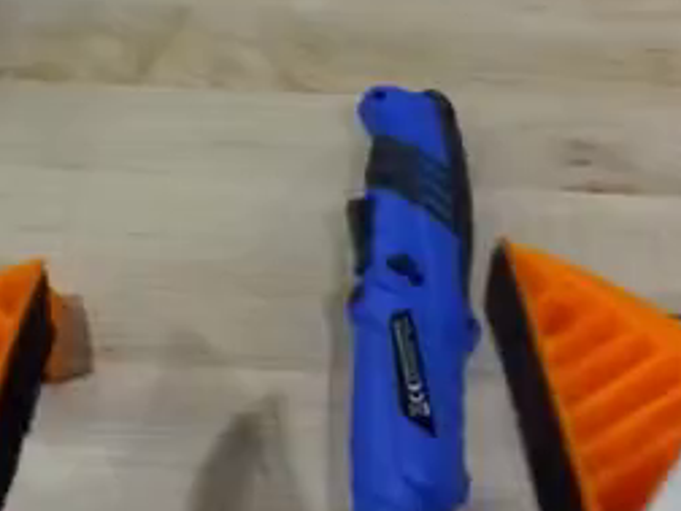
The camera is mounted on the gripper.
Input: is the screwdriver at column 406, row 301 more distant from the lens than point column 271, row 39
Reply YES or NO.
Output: NO.
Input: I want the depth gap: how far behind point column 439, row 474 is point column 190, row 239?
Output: 6.5 cm.
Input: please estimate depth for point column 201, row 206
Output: 46.6 cm.
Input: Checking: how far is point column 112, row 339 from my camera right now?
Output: 44.7 cm.
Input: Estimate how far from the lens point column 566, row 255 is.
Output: 47.1 cm.
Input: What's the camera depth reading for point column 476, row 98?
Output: 49.1 cm.
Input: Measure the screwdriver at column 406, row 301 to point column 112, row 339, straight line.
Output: 13.6 cm.
